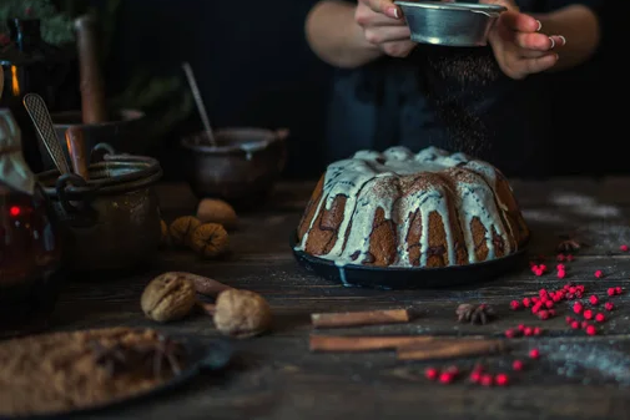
Prompt: Is the camera more than 74 cm away from the bundt cake at (412,212)? Write 1 for yes and 0 for no.
Response: 1

Prompt: Is the camera more than 50 cm away from the walnut at (241,313)? Write 1 for yes and 0 for no.
Response: 1

Prompt: Is the camera more than 260 cm away from the cinnamon stick at (362,343)? Write 1 for yes and 0 for no.
Response: 0

Prompt: Is the camera more than 200 cm away from the dark metal cake plate at (408,273)? Write 1 for yes and 0 for no.
Response: 0

Prompt: Is the camera more than 70 cm away from the metal spoon at (198,102)? Write 1 for yes and 0 for no.
Response: 1

Prompt: Is the camera more than 76 cm away from the ceramic bowl at (236,163)? Write 1 for yes and 0 for no.
Response: 1

Prompt: How far back from the lens is the point at (422,221) (centimetres)?
Response: ~129 cm

Prompt: What's farther from the viewpoint: the point at (542,137) or the point at (18,187)?
Response: the point at (542,137)

